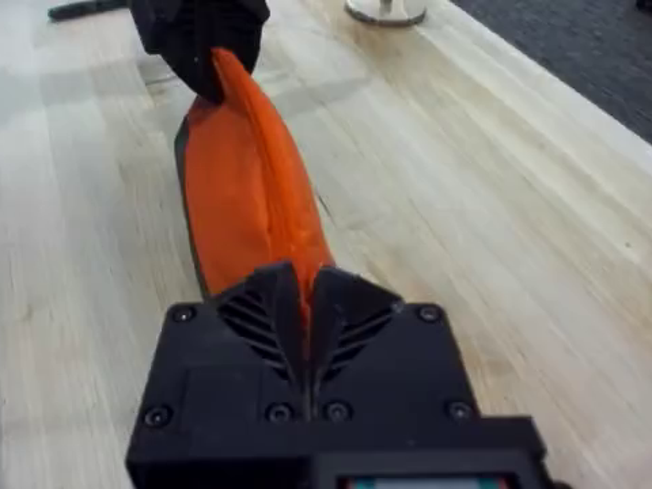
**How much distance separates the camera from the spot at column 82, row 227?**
0.347 metres

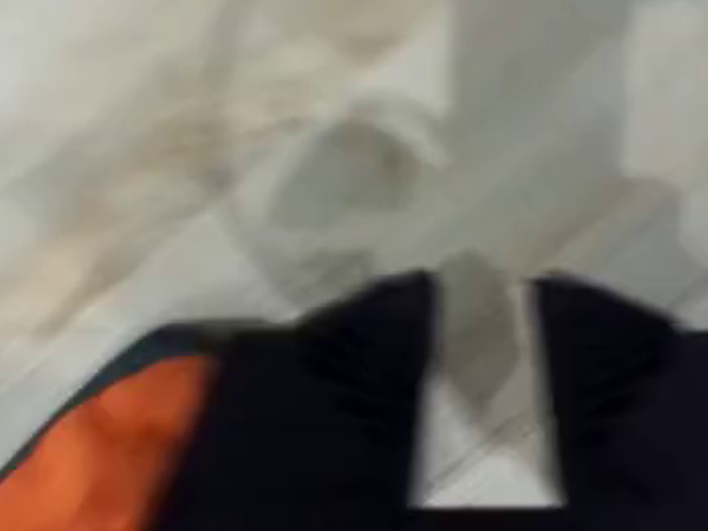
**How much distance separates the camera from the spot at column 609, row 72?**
0.240 metres

